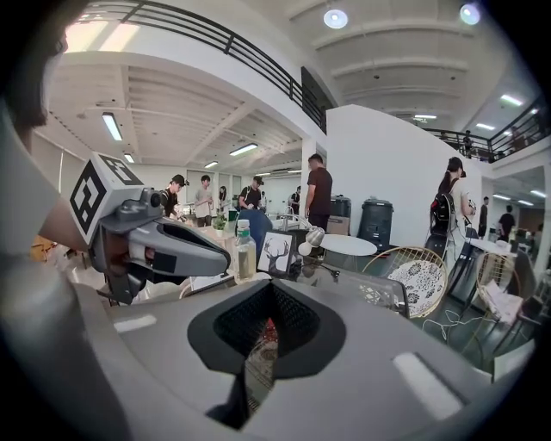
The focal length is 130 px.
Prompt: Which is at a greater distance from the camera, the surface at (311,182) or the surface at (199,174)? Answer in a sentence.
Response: Between the surface at (311,182) and the surface at (199,174), the more distant from the lens is the surface at (199,174).

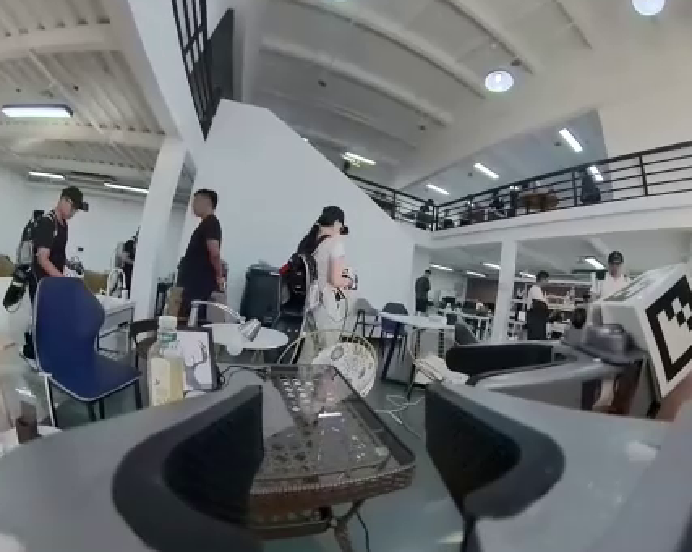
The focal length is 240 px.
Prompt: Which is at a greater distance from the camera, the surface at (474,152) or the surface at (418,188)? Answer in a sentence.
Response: Between the surface at (474,152) and the surface at (418,188), the more distant from the lens is the surface at (418,188).

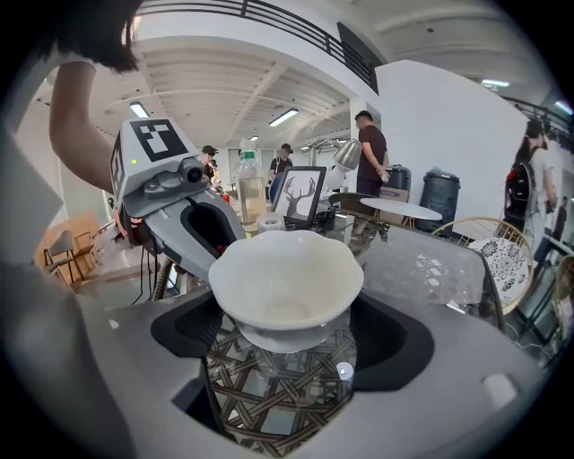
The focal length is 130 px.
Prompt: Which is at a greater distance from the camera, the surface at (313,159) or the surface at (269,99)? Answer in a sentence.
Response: Between the surface at (313,159) and the surface at (269,99), the more distant from the lens is the surface at (269,99).

